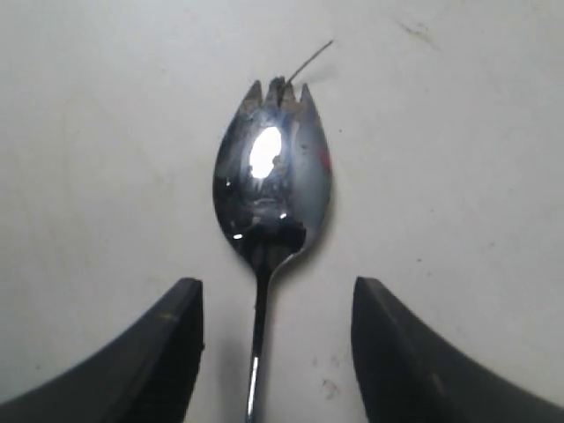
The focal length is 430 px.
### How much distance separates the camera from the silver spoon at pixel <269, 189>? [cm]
13.8 cm

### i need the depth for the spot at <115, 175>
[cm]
15.3 cm

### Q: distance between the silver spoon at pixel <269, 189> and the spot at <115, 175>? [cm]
5.7 cm

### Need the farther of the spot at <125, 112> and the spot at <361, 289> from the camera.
the spot at <125, 112>

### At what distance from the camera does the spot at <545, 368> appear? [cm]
14.7 cm

